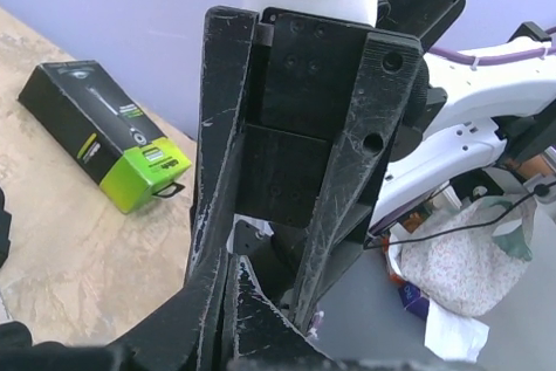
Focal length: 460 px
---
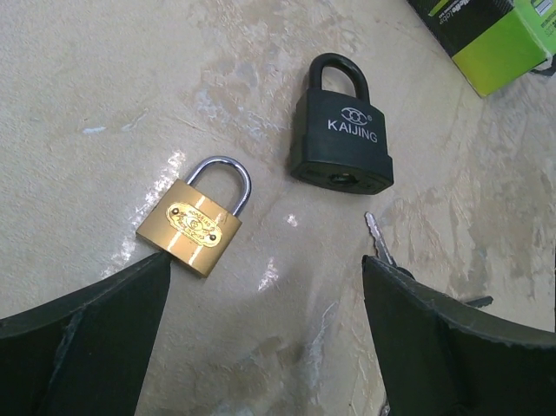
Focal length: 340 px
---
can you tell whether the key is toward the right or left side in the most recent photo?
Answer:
Right.
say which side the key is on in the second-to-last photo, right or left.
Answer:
Left.
